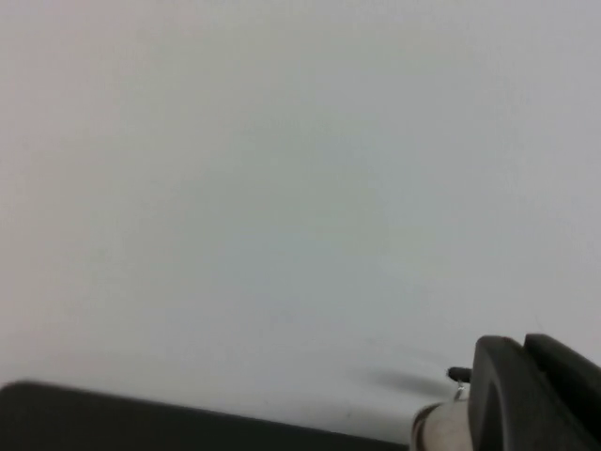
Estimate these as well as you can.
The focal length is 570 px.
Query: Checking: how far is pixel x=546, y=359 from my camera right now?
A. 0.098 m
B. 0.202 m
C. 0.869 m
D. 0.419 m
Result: A.
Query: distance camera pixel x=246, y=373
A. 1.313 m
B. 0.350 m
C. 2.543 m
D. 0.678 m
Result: D.
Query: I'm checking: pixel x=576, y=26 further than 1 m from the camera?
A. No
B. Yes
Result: A.
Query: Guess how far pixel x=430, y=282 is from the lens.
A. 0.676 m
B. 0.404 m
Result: A.
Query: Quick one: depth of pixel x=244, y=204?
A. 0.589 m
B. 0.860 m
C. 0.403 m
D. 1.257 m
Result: A.
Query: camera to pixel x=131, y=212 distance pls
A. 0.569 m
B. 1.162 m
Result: A.
